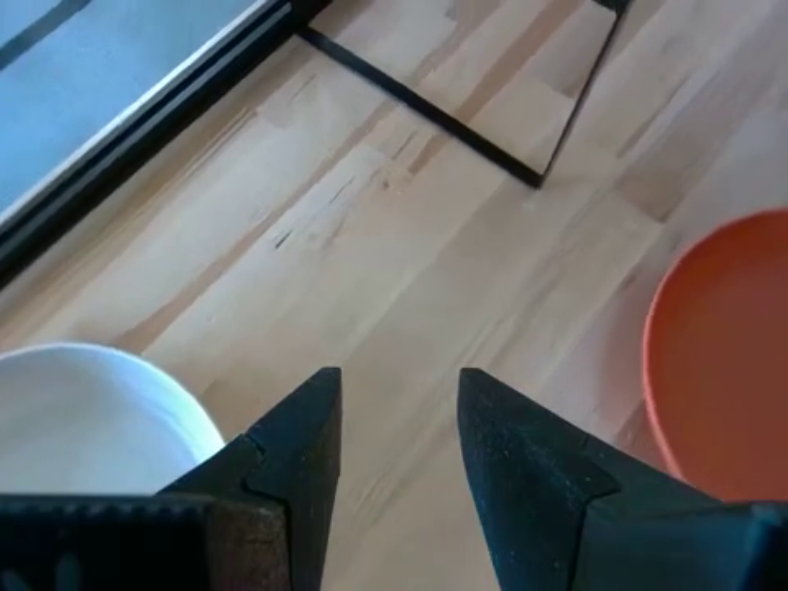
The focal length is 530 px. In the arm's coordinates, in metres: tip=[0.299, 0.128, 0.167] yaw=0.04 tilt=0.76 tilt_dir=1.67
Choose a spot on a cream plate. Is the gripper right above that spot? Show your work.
Cream plate: pixel (10, 429)
Spot straight below the gripper: (397, 473)
Offset right in the picture ≈ -0.211 m
Offset up in the picture ≈ 0.022 m
Picture right, in the arm's axes = (cos(yaw), sin(yaw)) = (cos(0.04), sin(0.04)) = (0.999, 0.040)
Picture up, in the arm's axes = (-sin(yaw), cos(yaw)) = (-0.040, 0.999)
Move = offset right · picture right + offset up · picture up = -0.211 · (0.999, 0.040) + 0.022 · (-0.040, 0.999) = (-0.212, 0.014) m
New position = tip + move = (0.299, 0.128) + (-0.212, 0.014) = (0.087, 0.142) m
Distance to move = √((-0.212)² + 0.014²) = 0.212 m
Lined up (within 0.02 m)? 0.212 ≥ 0.02, so no
